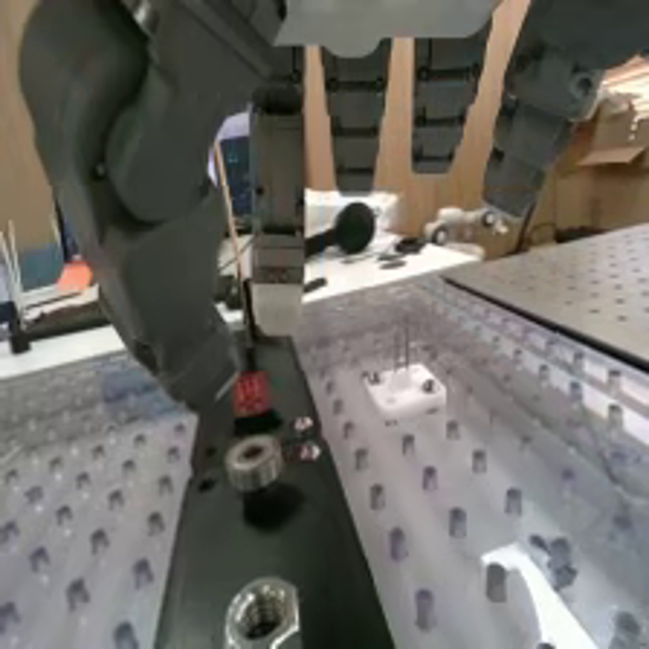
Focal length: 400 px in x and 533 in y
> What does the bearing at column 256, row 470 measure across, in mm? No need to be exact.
22
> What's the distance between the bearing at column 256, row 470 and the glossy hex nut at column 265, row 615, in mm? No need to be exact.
55
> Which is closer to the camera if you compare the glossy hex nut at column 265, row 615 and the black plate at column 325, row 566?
glossy hex nut
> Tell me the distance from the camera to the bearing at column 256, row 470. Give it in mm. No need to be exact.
157
